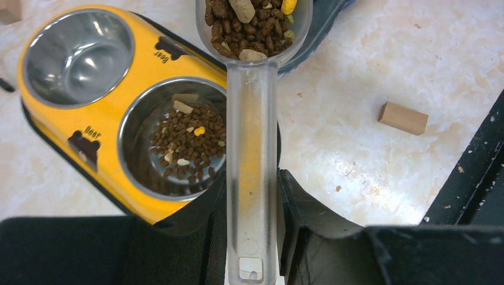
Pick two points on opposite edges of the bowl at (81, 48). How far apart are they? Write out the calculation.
Actual size ≈ 13.8 cm
Opposite edges: (25, 84), (131, 32)
Size in the image = sqrt((131 - 25)^2 + (84 - 32)^2) = 118 px
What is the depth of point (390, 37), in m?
0.35
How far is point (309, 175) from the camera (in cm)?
30.2
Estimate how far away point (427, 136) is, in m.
0.31
